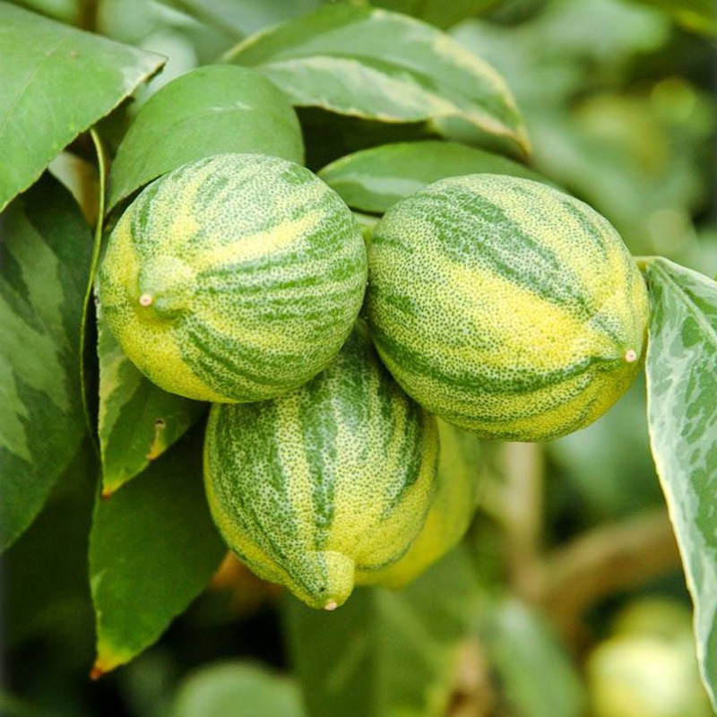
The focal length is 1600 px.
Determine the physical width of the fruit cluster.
11 centimeters

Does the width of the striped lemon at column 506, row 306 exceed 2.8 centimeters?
Yes

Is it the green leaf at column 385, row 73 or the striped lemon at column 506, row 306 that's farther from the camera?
The green leaf

